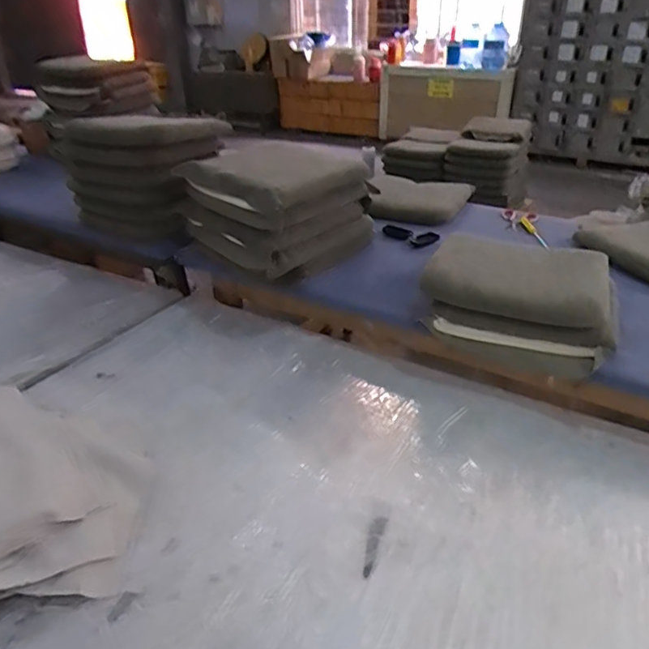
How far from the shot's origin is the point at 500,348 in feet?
4.378

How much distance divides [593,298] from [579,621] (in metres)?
0.648

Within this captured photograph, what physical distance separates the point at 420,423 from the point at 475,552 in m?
0.336

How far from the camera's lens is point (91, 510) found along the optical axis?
985mm

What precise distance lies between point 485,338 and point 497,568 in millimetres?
566

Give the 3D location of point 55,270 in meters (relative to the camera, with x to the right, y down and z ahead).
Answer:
(-1.036, -0.211, 2.062)

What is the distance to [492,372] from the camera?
1401 mm

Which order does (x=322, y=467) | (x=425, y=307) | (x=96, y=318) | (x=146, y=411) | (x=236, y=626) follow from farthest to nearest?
(x=96, y=318)
(x=425, y=307)
(x=146, y=411)
(x=322, y=467)
(x=236, y=626)

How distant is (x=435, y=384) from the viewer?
139.4 centimetres

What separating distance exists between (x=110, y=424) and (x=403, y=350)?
77.3 cm

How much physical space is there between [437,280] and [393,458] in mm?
457

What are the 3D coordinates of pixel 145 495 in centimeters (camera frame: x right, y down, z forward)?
(-34.7, 33.1, 105.6)

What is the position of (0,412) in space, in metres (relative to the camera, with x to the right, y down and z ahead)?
(-0.708, 0.192, 1.189)

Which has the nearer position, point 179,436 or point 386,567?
point 386,567

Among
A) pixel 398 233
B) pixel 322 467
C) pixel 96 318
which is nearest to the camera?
pixel 322 467

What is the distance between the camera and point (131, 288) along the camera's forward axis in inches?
75.12

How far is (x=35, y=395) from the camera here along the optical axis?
1.341 meters

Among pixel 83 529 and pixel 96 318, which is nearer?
pixel 83 529

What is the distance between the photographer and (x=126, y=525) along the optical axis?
0.993m

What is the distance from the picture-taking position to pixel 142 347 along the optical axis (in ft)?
5.134

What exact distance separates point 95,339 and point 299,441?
752 mm

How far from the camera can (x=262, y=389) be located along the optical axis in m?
1.370

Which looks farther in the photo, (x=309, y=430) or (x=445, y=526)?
(x=309, y=430)
